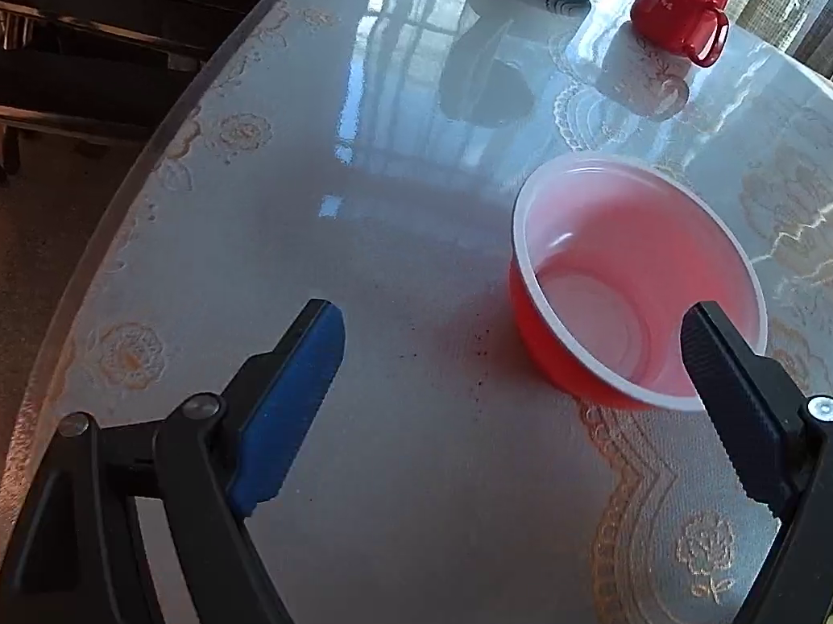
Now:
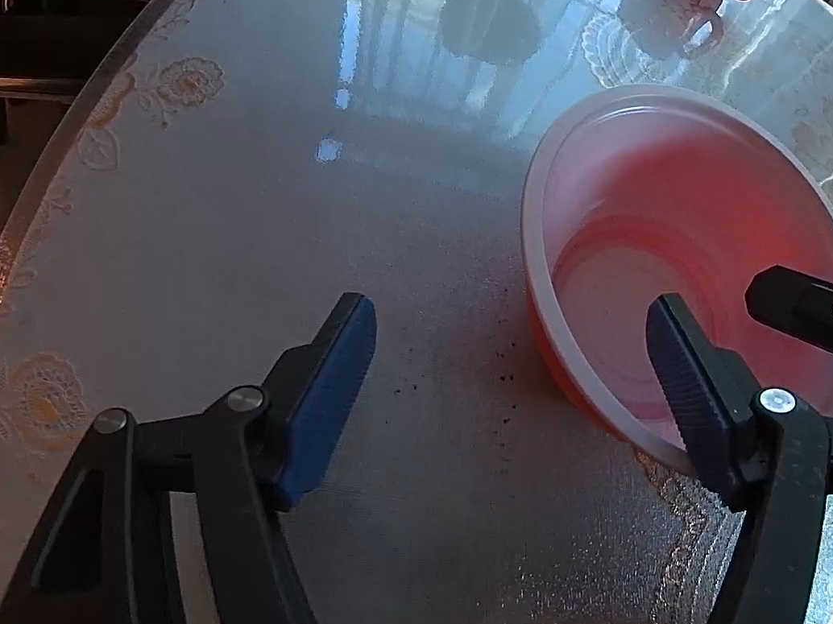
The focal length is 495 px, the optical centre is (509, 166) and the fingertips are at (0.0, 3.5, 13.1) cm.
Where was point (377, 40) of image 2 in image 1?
[378, 103]
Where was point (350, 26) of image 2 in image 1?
[354, 90]
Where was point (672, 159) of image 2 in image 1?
[617, 212]
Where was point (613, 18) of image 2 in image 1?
[589, 86]
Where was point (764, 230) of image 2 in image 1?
[696, 278]
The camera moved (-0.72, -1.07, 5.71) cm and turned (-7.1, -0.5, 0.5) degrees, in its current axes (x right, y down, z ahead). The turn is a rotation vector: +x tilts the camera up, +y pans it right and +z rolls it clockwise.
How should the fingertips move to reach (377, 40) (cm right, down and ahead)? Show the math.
Match in image 1: (378, 103)
Lens distortion: too large to triangulate
Estimated depth ≈ 20.2 cm
Right of the camera ≈ -5.7 cm
Down from the camera ≈ -5.4 cm
From the fingertips = (right, down, depth) − fingertips = (-5.7, -5.4, 20.2) − (0.0, 3.5, 13.1) = (-5.7, -8.9, 7.1) cm
Is that point where the fingertips would close? no
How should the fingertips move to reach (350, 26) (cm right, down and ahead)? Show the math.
Match in image 1: (354, 90)
Lens distortion: too large to triangulate
Estimated depth ≈ 20.1 cm
Right of the camera ≈ -6.9 cm
Down from the camera ≈ -6.1 cm
From the fingertips = (right, down, depth) − fingertips = (-6.9, -6.1, 20.1) − (0.0, 3.5, 13.1) = (-6.9, -9.6, 7.0) cm
Is that point where the fingertips would close? no
